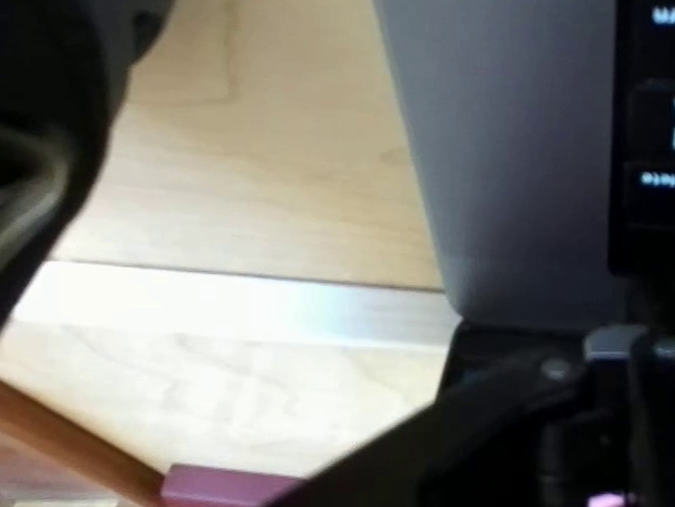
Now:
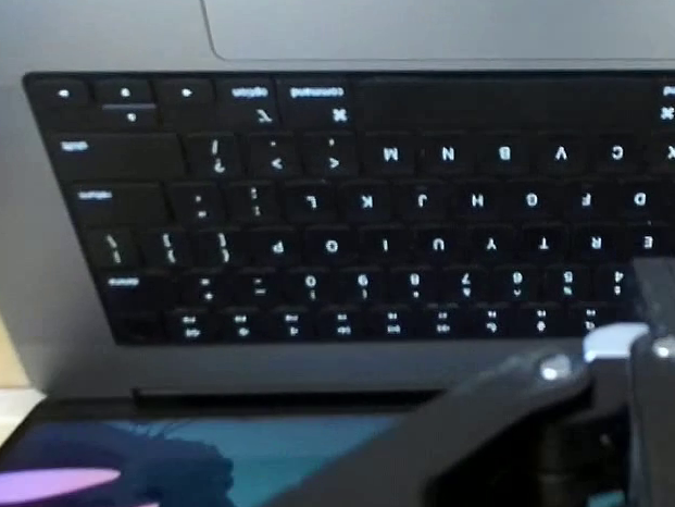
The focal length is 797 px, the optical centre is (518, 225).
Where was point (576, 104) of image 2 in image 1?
out of view
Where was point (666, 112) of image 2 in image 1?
out of view
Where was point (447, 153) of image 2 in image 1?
out of view
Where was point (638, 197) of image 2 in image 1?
out of view
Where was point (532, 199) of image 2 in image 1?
out of view
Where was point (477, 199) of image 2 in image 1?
out of view
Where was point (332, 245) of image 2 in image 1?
out of view
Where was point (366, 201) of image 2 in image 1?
out of view
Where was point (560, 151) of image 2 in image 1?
out of view
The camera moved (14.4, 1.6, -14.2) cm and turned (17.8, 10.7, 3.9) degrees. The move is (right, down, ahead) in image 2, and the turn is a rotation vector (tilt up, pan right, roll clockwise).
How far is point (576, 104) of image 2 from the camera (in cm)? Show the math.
Same point in image 1: out of view, so can't triangulate
Depth: about 25.8 cm
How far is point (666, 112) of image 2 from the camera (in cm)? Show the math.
Same point in image 1: out of view, so can't triangulate
Depth: about 26.1 cm
